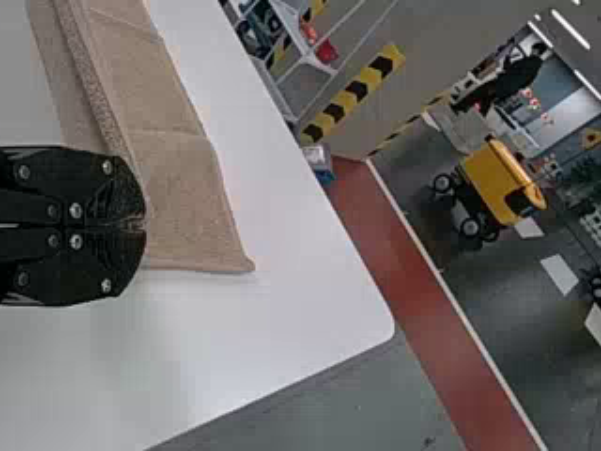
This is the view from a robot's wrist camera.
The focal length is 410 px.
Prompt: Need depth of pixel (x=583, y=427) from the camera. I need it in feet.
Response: 11.0

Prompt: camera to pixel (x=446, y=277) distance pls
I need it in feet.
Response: 10.4

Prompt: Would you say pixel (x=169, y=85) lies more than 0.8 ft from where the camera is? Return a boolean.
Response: true

